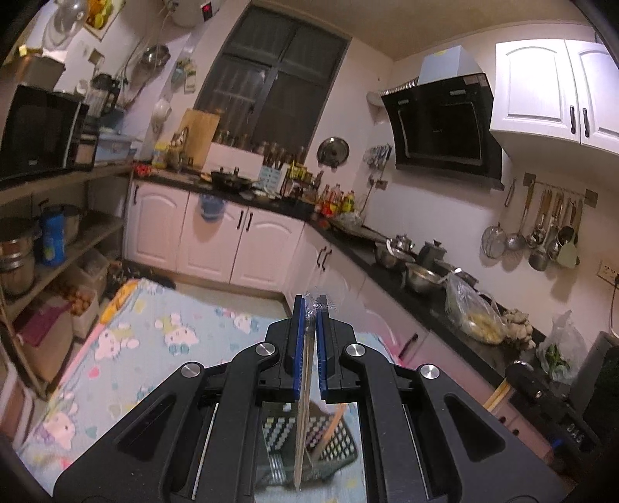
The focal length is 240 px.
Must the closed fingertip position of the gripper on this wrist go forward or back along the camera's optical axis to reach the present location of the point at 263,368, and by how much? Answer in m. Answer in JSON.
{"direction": "back", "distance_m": 0.061}

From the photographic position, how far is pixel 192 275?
1557 millimetres

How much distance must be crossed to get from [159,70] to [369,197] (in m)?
2.04

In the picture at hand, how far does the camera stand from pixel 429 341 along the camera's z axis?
59.7 centimetres

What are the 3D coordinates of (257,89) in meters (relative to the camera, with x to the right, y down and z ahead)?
(-0.483, -1.474, 1.846)

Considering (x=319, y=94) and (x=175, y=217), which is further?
(x=319, y=94)

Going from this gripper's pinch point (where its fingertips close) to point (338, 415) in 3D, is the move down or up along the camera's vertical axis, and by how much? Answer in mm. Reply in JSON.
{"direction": "down", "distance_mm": 195}

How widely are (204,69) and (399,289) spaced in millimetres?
2208

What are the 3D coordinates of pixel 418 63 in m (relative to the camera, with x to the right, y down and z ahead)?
(1.025, -1.713, 1.555)

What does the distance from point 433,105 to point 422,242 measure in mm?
834

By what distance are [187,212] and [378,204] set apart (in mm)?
1428

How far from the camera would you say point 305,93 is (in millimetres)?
1932

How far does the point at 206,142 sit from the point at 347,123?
129.7 cm

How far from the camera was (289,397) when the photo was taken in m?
0.06

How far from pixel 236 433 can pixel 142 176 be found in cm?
161.7

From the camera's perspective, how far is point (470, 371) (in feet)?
1.45

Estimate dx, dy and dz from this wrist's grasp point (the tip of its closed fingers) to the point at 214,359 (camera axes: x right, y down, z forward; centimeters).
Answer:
(-19.5, 19.9, 29.7)

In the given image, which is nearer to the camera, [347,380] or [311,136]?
[347,380]

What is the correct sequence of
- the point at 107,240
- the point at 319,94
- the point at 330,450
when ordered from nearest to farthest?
the point at 330,450
the point at 107,240
the point at 319,94

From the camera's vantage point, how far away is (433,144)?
3.950ft

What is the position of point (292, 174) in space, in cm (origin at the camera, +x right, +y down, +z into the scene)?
(-14.5, -62.8, 200.6)

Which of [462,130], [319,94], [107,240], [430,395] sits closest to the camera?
[430,395]

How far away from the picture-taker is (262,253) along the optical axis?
1.66 meters

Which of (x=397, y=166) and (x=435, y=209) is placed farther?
(x=397, y=166)

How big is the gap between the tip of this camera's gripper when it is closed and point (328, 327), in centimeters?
4.0

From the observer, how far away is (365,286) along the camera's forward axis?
3.116 feet

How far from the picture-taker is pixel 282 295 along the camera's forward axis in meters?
1.81
